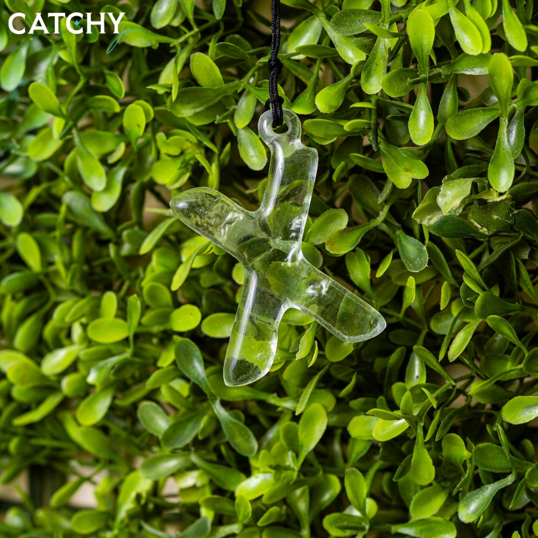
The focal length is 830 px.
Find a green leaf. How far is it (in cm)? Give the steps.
Pixel: (501, 161)
Endpoints: (500, 191), (503, 118)
Span in pixels = sqrt((503 - 500)**2 + (191 - 118)**2) = 73 px
Physical span ~ 1.7 cm
Distance from the camera = focal length * physical span / span in pixels = 830 * 1.7 / 73 = 19.3 cm
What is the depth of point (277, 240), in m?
0.207
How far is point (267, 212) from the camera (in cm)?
20.7
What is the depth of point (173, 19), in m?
0.241
